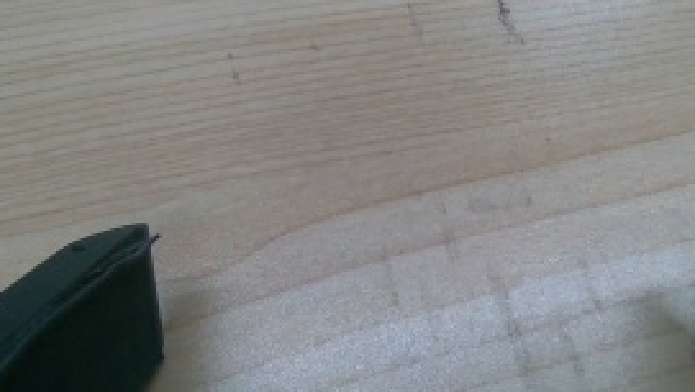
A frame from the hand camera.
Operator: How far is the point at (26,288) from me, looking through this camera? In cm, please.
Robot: 6.7 centimetres.
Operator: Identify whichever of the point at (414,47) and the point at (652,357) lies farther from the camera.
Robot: The point at (414,47).
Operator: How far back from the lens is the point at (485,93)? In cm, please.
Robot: 12.3 centimetres.
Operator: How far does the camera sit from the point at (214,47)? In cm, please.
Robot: 13.1 centimetres.
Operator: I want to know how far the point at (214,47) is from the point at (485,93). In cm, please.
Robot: 6.3 centimetres.
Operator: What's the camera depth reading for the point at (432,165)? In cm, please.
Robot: 11.5 centimetres.
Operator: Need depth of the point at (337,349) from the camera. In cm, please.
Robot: 9.9 centimetres.
